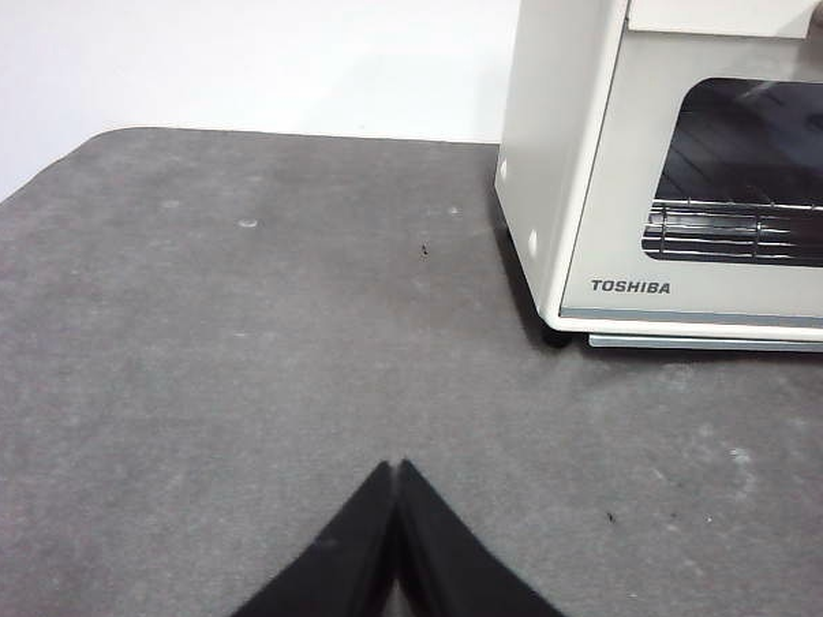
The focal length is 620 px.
I need the offset from my fingertips to the cream-white TOSHIBA oven at x=661, y=174 along my own left/right, up/down and forward/back axes. Use centimetres. Answer: right by 12.3 centimetres, up by 3.7 centimetres and forward by 19.4 centimetres
